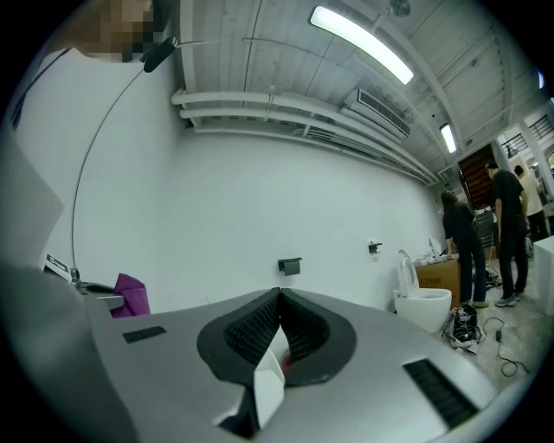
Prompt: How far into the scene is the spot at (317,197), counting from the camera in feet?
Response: Approximately 4.6 feet.

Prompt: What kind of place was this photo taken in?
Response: An indoor room with pale walls

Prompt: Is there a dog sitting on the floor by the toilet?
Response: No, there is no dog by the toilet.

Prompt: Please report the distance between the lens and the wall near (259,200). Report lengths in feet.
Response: Around 4.0 feet.

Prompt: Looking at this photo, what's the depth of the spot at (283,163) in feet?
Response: 4.6 feet or so.

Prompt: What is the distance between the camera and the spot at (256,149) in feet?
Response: It's 4.5 feet away.

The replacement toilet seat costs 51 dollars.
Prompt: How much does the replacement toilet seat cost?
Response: 51 dollars

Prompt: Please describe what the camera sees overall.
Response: A wide, round-edged view shows an indoor room with pale walls, pipes and bright lights overhead. A grey gripper fills the lower part of the view, with a purple item to the left. On the right there is a white toilet, a cardboard box, and people standing in dark clothes.

